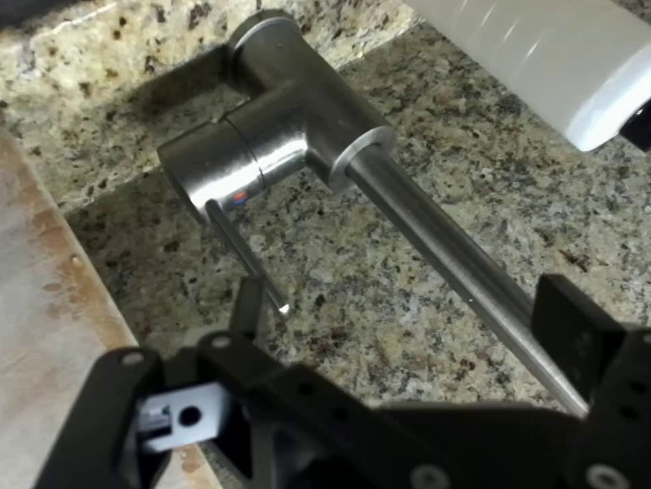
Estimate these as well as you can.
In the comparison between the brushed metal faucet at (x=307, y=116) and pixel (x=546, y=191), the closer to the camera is the brushed metal faucet at (x=307, y=116).
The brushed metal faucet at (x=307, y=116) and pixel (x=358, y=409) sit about 20.4 centimeters from each other.
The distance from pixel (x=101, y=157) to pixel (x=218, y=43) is 9.7 centimeters.
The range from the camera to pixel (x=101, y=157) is 29.4 centimeters.
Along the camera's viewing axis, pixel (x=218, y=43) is 28.7 centimeters out.
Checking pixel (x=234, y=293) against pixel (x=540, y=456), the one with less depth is pixel (x=540, y=456).
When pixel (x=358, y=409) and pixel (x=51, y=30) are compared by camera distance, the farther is pixel (x=51, y=30).
